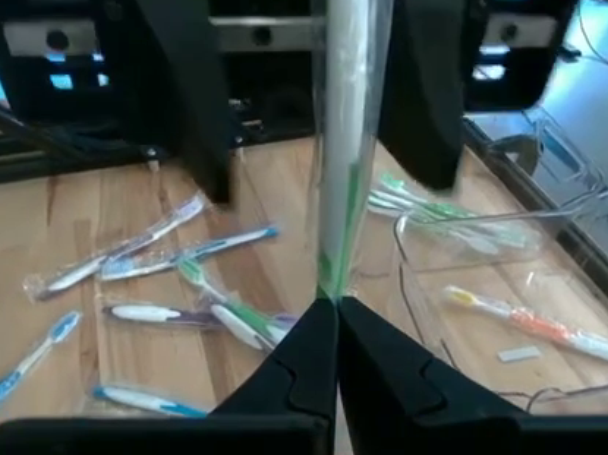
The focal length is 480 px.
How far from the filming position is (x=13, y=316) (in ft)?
1.369

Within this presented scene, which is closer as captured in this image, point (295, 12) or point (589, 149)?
point (295, 12)

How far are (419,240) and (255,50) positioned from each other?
1.339 feet

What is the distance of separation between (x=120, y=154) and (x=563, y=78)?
273.2cm

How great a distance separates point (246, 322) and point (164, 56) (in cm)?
34.3

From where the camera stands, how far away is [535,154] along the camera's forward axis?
59.9 cm

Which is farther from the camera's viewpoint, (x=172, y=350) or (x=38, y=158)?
(x=38, y=158)

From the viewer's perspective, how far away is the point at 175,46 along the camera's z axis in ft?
0.321

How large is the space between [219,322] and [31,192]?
0.282m

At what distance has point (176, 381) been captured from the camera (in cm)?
38.9

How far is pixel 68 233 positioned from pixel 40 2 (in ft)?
1.352

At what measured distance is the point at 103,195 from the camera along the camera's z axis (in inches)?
21.05

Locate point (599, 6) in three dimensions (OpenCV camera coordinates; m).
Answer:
(2.114, -1.581, 3.402)

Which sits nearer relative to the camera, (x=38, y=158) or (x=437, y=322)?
(x=437, y=322)

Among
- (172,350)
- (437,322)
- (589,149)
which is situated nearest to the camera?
(172,350)

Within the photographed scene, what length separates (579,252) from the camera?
516 millimetres

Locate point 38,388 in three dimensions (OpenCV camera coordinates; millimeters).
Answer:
(-213, 130, 374)

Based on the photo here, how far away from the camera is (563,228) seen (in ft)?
1.748

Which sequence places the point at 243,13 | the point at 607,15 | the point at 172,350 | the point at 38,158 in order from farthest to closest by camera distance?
1. the point at 607,15
2. the point at 38,158
3. the point at 172,350
4. the point at 243,13

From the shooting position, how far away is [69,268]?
0.459 meters

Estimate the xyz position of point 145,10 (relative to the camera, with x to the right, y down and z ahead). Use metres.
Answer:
(-0.034, -0.047, 0.102)

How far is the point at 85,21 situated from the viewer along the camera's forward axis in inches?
4.88
